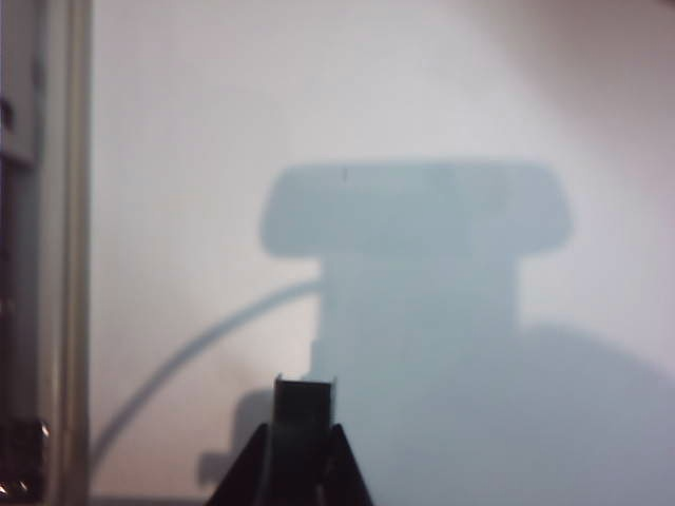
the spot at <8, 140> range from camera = 12 cm.
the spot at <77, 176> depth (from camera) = 13 cm.
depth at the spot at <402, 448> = 13 cm.
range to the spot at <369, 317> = 13 cm.
